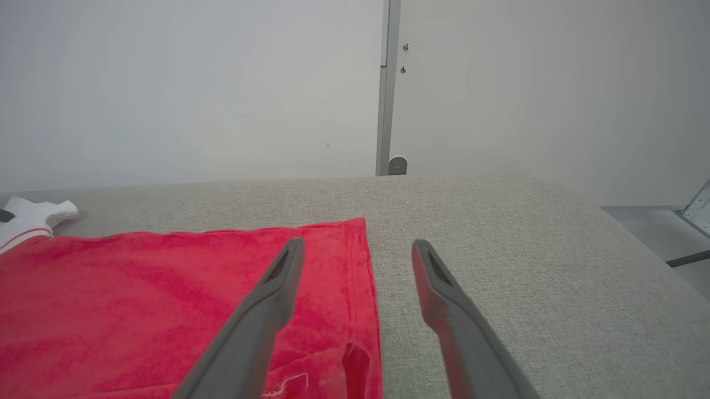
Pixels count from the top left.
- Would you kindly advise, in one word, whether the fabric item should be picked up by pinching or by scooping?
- Pinching
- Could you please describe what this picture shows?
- Two gripper fingers reach over a grey textured surface where a red cloth is spread out, with a white object at the left edge and pale panels behind.
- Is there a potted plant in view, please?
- No, there is no potted plant in view.
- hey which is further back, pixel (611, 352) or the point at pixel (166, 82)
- The point at pixel (166, 82)
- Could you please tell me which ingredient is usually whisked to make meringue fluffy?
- Egg whites
